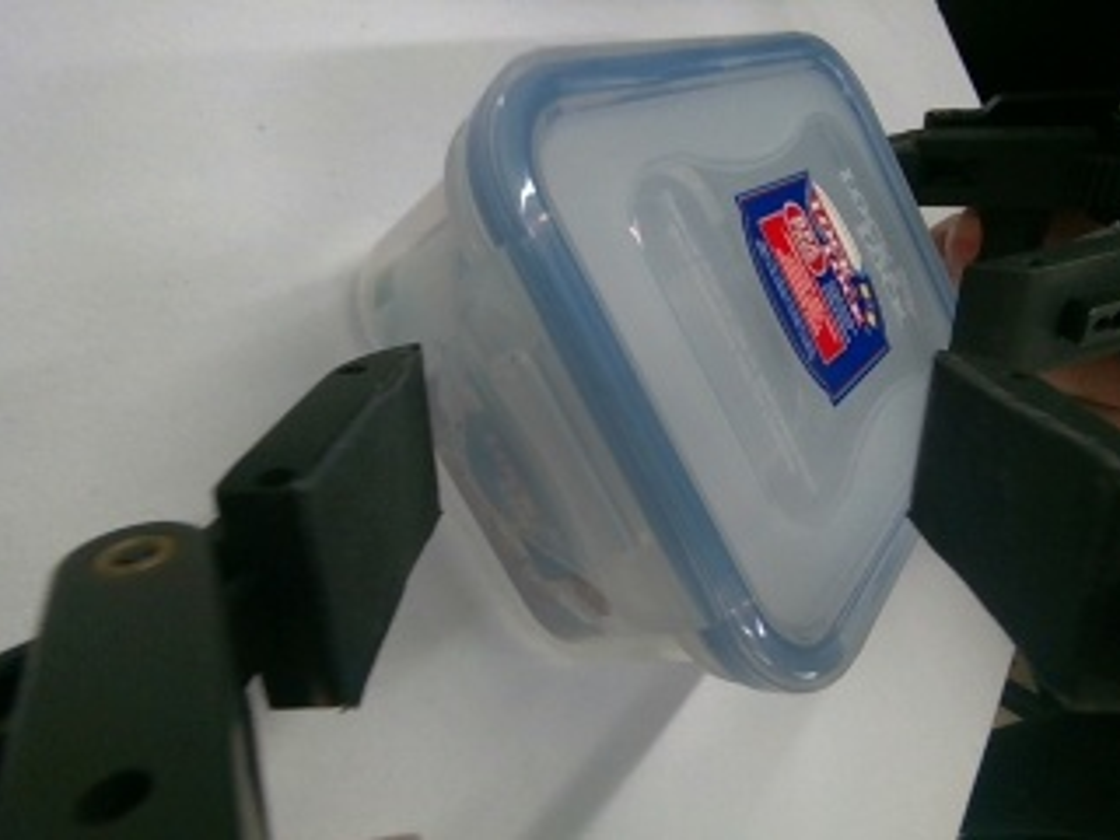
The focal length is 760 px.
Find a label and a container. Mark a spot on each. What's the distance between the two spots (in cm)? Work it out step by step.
Label: at (803, 253), depth ≈ 12.7 cm
Container: at (666, 288), depth ≈ 10.0 cm
Difference in the image plane ≈ 2.6 cm
Depth difference = 12.7 - 10.0 = 2.7 cm
Total distance = √(difference in the image plane² + depth difference²) = √(2.6² + 2.7²) = 3.7 cm
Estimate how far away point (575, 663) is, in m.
0.135
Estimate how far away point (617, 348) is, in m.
0.090
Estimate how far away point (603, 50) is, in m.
0.105
